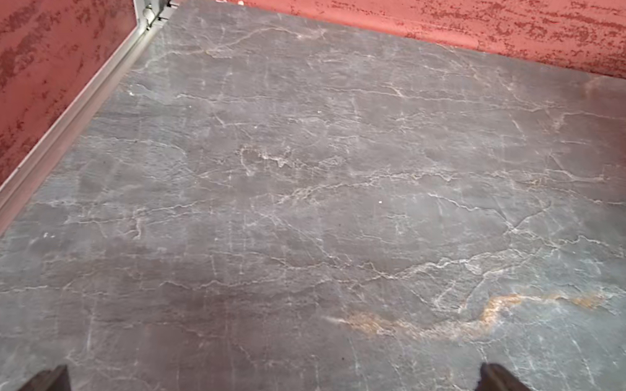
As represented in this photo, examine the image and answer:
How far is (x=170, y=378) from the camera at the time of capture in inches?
8.63

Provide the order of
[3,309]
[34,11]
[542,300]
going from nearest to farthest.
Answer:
[3,309] → [542,300] → [34,11]

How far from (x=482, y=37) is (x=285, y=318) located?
0.373 meters

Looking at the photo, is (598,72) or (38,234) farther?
(598,72)

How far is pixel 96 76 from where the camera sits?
1.372 feet

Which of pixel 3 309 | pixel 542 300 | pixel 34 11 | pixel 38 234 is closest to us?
pixel 3 309

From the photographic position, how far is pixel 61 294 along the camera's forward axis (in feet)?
0.768

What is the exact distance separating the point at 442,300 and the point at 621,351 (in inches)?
3.93

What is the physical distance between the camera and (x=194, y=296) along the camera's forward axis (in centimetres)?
24.6

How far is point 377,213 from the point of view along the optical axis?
0.300 metres

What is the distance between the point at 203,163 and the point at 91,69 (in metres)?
0.211

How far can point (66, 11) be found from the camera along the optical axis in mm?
349

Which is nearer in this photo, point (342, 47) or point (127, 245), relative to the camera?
point (127, 245)

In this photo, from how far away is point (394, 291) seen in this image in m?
0.267

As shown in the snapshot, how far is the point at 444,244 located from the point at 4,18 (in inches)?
13.93

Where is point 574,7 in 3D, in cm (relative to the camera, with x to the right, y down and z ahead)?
(25.6, -17.6, 42.6)

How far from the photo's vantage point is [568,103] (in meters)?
0.406

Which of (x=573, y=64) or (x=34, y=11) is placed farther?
(x=573, y=64)

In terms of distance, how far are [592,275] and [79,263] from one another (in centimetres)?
32.3

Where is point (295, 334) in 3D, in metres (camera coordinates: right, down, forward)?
(-0.011, 0.072, 0.243)

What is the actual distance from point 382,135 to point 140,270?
208mm

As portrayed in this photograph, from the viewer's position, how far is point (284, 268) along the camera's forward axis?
265mm

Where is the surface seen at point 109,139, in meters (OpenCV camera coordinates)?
(-0.158, -0.041, 0.305)
